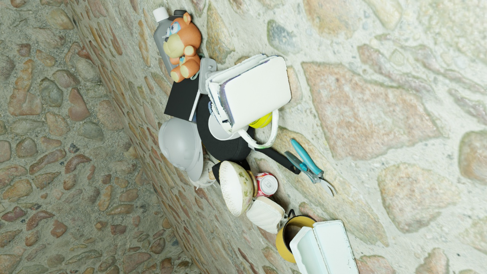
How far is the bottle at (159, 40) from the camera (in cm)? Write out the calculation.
Edge pixels: (162, 7), (168, 74)
Actual span ≈ 18.3 cm
Span in pixels = √((168 - 162)² + (74 - 7)²) = 67 px
Focal length ≈ 350 px
Distance = focal length × actual span / span in pixels = 350 × 18.3 / 67 = 95.6 cm
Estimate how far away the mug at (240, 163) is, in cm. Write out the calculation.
Edge pixels: (213, 175), (247, 161)
Actual span ≈ 10.6 cm
Span in pixels = √((247 - 213)² + (175 - 161)²) = 37 px
Distance = focal length × actual span / span in pixels = 350 × 10.6 / 37 = 100.3 cm
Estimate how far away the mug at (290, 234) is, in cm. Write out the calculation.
Edge pixels: (306, 215), (284, 259)
Actual span ≈ 12.1 cm
Span in pixels = √((306 - 284)² + (259 - 215)²) = 49 px
Distance = focal length × actual span / span in pixels = 350 × 12.1 / 49 = 86.4 cm
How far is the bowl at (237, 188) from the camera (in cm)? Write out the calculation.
Edge pixels: (226, 160), (238, 216)
Actual span ≈ 14.5 cm
Span in pixels = √((238 - 226)² + (216 - 160)²) = 57 px
Distance = focal length × actual span / span in pixels = 350 × 14.5 / 57 = 89.0 cm
